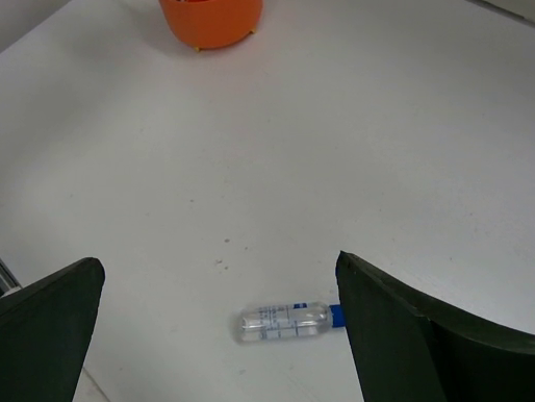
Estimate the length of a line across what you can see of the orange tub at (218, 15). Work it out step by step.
True size ~ 13.9 cm
Edge pixels: (160, 4), (261, 4)
Size in pixels = 261 - 160 = 101 px
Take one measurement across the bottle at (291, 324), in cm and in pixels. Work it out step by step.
True size ~ 3.3 cm
Edge pixels: (289, 305), (293, 337)
Size in pixels = sqrt((293 - 289)**2 + (337 - 305)**2) = 32 px
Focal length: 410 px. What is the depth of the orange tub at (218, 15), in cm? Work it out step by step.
Distance = focal length * true size / size in pixels = 410 * 13.9 / 101 = 56.4 cm
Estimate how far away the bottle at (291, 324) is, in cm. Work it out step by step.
Distance = focal length * true size / size in pixels = 410 * 3.3 / 32 = 42.3 cm
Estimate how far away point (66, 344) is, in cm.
11.6
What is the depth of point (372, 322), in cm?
11.1
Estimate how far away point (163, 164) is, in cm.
53.5
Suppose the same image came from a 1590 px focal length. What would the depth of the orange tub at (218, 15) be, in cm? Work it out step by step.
Distance = focal length * true size / size in pixels = 1590 * 13.9 / 101 = 218.8 cm
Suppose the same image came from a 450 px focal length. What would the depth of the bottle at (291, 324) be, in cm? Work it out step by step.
Distance = focal length * true size / size in pixels = 450 * 3.3 / 32 = 46.4 cm
